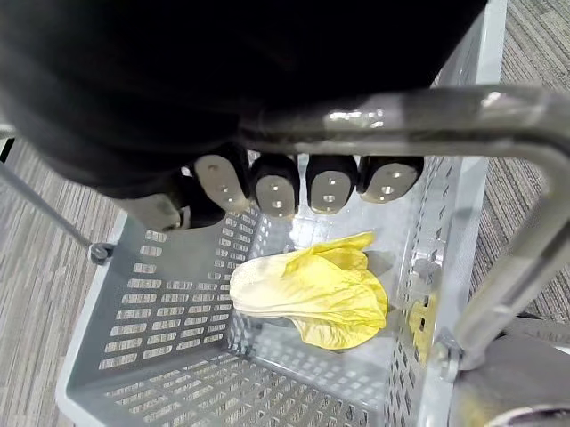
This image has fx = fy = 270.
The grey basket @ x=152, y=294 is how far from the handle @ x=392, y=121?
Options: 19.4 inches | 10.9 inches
10.9 inches
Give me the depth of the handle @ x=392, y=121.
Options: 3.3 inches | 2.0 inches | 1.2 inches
2.0 inches
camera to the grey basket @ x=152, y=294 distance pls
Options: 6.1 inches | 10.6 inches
10.6 inches
